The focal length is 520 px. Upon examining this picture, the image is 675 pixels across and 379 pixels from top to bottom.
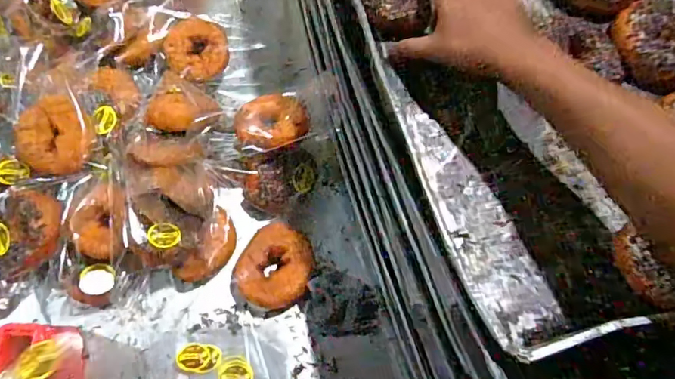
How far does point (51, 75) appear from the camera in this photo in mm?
649

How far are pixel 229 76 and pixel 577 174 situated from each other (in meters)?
0.495

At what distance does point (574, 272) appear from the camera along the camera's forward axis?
1.590 ft

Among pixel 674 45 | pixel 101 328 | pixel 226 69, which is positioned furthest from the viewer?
pixel 226 69

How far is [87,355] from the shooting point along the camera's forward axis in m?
0.613

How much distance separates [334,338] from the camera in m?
0.660

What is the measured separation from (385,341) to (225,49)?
0.457m

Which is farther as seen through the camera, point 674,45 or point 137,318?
point 137,318

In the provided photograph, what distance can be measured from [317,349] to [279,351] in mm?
46

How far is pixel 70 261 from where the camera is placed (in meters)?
0.607

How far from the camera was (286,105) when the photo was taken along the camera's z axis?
2.244 ft

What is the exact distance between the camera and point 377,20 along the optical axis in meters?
0.533

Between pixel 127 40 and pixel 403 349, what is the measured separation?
1.896 feet

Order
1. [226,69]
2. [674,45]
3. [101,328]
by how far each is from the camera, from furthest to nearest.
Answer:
[226,69] > [101,328] > [674,45]

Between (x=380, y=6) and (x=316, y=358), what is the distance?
41.8 centimetres

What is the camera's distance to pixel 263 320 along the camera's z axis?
65.5cm

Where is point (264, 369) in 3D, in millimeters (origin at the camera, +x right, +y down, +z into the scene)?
(-90, 215, 633)

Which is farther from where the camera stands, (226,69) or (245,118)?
(226,69)

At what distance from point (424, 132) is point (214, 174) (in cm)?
29.1

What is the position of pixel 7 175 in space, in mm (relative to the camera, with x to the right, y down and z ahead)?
(-415, -16, 607)

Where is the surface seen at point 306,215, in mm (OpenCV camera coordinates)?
(-43, 34, 699)

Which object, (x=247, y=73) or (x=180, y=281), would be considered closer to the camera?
(x=180, y=281)

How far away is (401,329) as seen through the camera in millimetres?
660
